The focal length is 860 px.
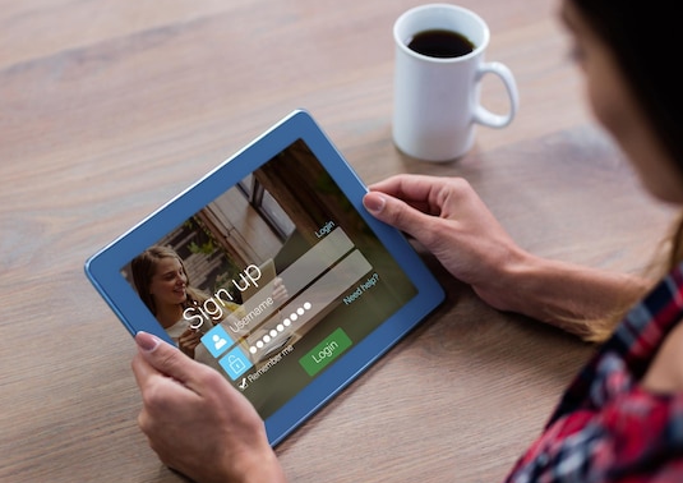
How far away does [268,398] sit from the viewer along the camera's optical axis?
0.86 meters

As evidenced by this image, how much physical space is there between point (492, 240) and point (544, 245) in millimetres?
85

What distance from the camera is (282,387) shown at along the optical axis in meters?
0.86

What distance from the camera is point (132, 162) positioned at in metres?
1.07

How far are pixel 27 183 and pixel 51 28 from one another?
0.28 metres

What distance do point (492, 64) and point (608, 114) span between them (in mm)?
486

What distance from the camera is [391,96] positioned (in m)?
1.14

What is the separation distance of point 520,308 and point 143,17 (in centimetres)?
68

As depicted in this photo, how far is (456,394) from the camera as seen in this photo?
0.88 metres

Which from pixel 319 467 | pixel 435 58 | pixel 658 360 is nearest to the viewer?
pixel 658 360

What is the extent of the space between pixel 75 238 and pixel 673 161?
716 mm

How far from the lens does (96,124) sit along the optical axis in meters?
1.11

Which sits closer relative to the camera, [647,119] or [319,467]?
[647,119]

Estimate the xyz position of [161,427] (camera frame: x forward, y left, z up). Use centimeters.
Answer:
(81, 17, -18)

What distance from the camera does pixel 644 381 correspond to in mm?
670

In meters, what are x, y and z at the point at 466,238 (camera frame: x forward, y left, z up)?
(0.95, -0.14, 0.00)

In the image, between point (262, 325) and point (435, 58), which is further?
point (435, 58)

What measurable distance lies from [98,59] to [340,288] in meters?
0.52

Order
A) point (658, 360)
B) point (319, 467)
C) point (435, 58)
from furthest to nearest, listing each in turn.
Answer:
1. point (435, 58)
2. point (319, 467)
3. point (658, 360)

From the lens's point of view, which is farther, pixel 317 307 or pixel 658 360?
pixel 317 307

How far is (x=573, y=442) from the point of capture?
2.06 feet

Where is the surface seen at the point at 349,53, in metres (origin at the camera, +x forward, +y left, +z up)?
(1.18, -0.01, 0.26)

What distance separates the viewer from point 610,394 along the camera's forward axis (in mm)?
629
